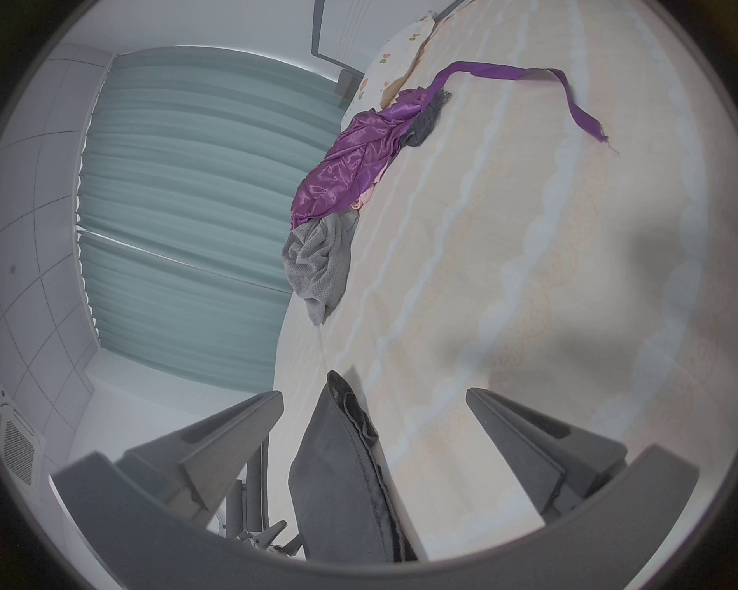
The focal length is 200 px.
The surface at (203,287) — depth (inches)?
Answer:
58.2 inches.
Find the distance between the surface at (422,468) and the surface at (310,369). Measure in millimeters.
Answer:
It comes to 355 millimeters.
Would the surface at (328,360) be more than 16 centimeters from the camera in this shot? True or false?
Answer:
True
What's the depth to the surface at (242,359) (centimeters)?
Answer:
Around 199.4 centimeters.
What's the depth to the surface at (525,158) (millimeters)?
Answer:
I'd estimate 97 millimeters.
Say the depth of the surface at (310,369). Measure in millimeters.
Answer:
419 millimeters, roughly.
